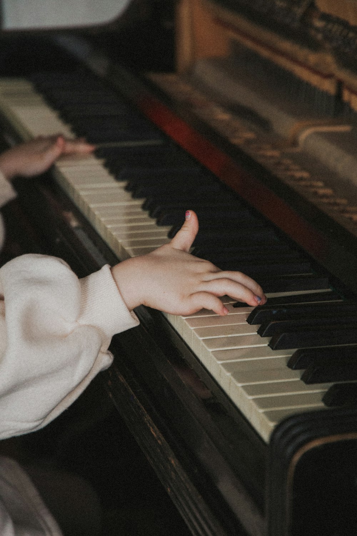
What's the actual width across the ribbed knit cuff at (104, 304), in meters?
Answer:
0.062 m
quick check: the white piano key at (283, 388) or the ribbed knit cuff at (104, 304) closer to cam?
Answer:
the white piano key
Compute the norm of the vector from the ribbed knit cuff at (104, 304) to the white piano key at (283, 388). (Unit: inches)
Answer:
9.2 in
